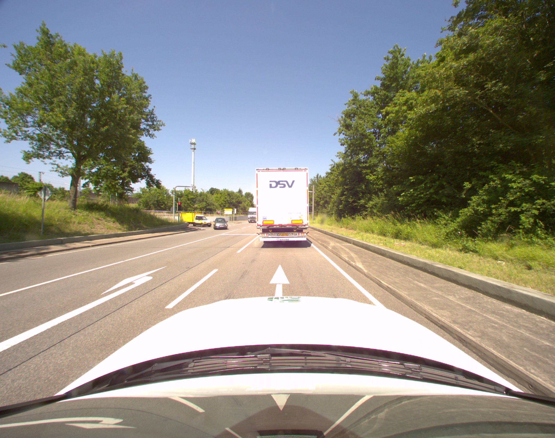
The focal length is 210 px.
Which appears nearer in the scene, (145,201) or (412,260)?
(412,260)

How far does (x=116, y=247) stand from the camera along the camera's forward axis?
423 inches

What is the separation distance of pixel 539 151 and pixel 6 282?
46.7 ft

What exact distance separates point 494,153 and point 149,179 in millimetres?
32708

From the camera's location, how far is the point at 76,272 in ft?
19.4

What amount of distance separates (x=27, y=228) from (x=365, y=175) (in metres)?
21.6

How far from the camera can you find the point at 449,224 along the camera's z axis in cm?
684

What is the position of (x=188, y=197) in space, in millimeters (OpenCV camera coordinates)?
(-25628, -5437, 57183)

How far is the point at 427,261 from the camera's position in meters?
5.18

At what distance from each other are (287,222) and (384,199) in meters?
7.50

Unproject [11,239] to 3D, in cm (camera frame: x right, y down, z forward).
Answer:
(-1283, 102, 987)

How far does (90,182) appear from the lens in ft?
77.3

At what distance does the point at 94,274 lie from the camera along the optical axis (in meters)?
5.70

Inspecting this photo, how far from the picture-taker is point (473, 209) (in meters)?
6.27

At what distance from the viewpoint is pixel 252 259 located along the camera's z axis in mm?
7726

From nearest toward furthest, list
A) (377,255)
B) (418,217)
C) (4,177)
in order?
1. (377,255)
2. (418,217)
3. (4,177)

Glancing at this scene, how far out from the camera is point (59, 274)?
18.6ft

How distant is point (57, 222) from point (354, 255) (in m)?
17.5

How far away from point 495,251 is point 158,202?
205 feet

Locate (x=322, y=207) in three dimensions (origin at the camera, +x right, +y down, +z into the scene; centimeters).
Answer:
(679, -164, 3407)

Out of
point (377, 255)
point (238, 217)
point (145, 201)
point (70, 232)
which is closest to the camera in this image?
point (377, 255)

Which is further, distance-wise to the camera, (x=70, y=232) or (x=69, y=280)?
(x=70, y=232)

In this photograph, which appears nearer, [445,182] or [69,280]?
[69,280]
